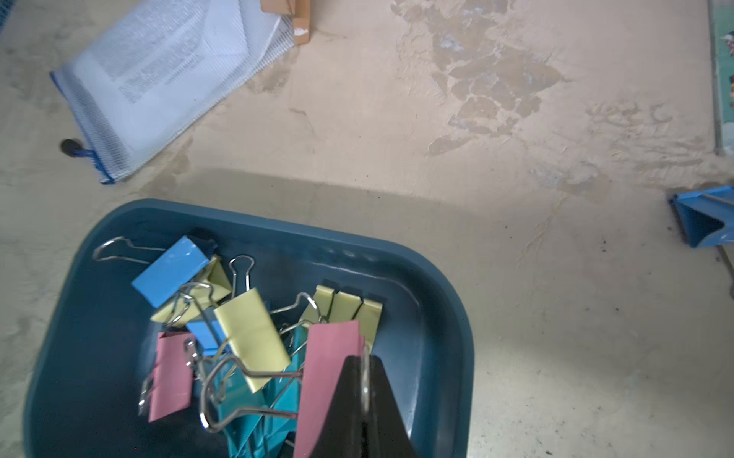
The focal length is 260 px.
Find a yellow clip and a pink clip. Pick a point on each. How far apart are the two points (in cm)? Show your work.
Yellow clip: at (243, 315), depth ~ 16.2 cm
Pink clip: at (172, 373), depth ~ 18.6 cm
Offset in the image plane ~ 7.8 cm
Depth offset = 18.6 - 16.2 = 2.4 cm
Total distance = sqrt(offset in the image plane**2 + depth offset**2) = sqrt(7.8**2 + 2.4**2) = 8.2 cm
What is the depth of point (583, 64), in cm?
20.4
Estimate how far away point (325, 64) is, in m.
0.243
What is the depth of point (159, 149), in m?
0.251
